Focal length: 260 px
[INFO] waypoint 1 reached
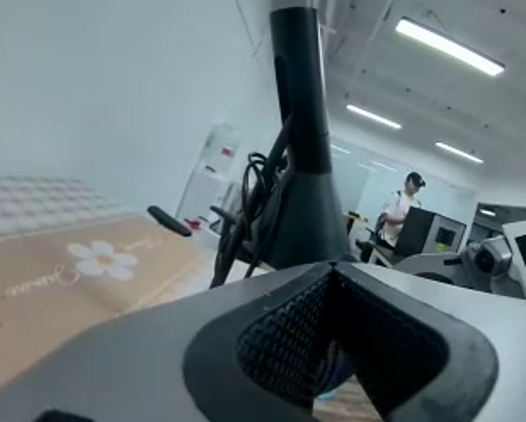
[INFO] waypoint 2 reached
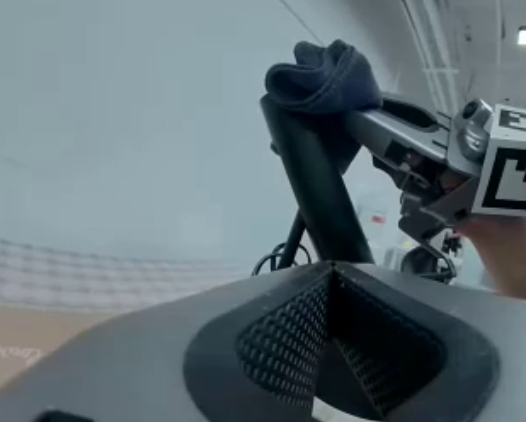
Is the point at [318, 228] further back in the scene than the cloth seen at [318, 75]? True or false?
True.
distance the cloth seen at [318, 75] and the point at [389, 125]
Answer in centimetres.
Approx. 6.9 centimetres.
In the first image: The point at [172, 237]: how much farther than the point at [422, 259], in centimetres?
Approx. 80.1 centimetres.
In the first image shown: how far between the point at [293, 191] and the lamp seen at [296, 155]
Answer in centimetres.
Approx. 3.4 centimetres.
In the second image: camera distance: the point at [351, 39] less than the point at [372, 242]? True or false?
True.
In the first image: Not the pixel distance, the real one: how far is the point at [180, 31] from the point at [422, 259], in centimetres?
Approx. 160.3 centimetres.
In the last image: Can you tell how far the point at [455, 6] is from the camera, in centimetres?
Approx. 171.1 centimetres.
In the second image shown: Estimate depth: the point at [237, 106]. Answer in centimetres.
Approx. 118.1 centimetres.
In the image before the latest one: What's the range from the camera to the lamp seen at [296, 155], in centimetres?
Approx. 23.4 centimetres.
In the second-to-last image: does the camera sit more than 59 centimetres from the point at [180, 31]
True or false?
True.
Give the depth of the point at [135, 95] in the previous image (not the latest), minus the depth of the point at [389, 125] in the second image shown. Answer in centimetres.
105.1 centimetres.
